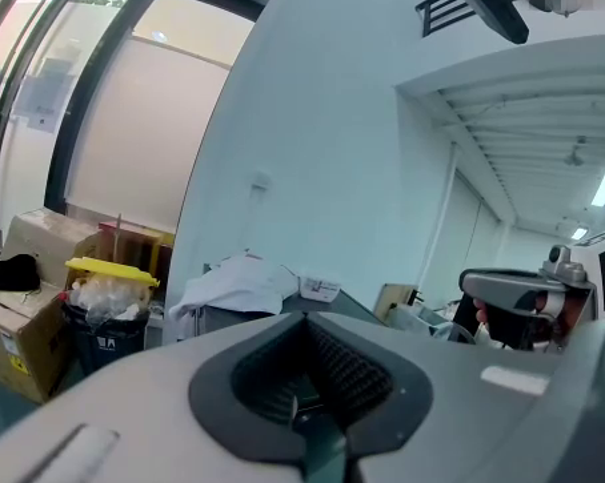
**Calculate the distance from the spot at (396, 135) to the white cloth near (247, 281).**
approximately 1.580 metres

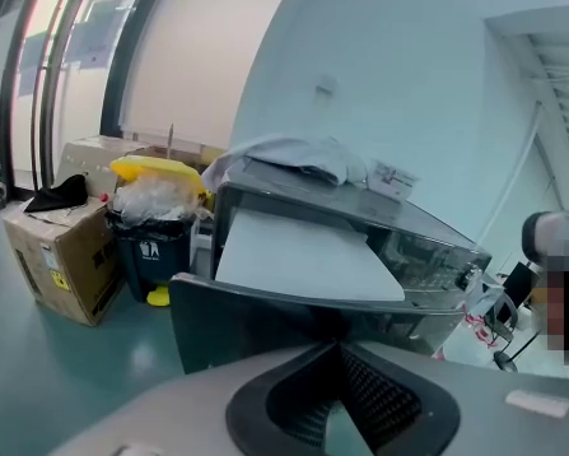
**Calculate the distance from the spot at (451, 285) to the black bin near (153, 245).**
approximately 0.996 metres

